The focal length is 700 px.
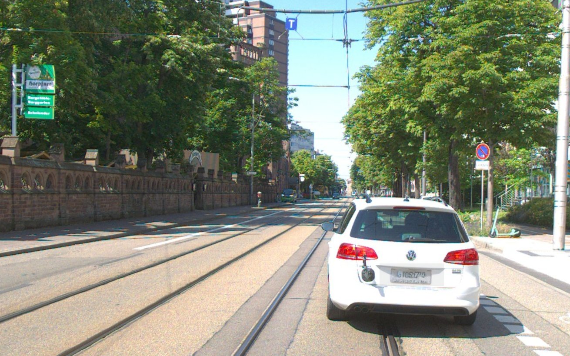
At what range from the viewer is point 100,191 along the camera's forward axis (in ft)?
97.5

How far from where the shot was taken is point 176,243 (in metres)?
20.3

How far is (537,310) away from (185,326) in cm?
490

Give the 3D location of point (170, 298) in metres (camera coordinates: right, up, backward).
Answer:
(-1.64, -1.65, -10.07)

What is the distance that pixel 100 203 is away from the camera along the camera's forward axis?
29.6 m

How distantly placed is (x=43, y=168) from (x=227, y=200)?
117ft

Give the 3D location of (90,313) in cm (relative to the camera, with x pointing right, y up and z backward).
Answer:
(-244, -162, -885)

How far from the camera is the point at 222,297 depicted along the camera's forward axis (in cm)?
1009

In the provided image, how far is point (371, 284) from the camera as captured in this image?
7.02 metres

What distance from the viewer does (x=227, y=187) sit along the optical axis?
5986 centimetres

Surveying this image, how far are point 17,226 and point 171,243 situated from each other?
5.49 metres

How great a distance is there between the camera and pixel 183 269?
13652mm

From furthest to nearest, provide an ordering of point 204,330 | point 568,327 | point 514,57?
point 514,57, point 568,327, point 204,330

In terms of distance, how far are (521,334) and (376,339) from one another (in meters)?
1.82

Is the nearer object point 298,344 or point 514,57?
point 298,344

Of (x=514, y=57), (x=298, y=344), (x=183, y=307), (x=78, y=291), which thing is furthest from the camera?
(x=514, y=57)

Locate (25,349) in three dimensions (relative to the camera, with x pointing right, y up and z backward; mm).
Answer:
(-2470, -1561, -6745)

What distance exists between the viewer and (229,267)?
14.3m

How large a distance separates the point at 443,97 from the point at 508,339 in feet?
71.4

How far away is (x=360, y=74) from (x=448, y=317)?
3396 centimetres

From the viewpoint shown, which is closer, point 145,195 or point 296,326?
point 296,326

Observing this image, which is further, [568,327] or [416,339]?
[568,327]

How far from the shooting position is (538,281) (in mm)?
13170
